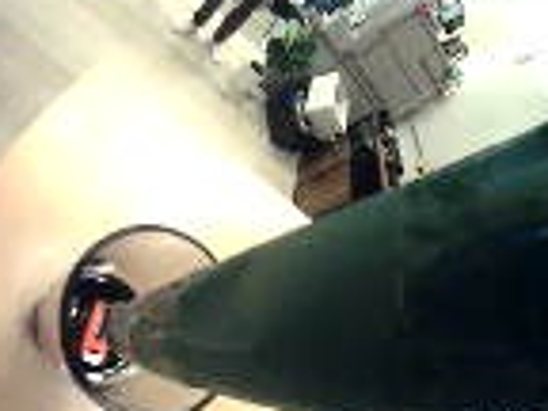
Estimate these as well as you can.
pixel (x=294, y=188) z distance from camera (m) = 2.17
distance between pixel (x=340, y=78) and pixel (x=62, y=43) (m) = 1.88
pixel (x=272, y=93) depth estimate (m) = 2.27
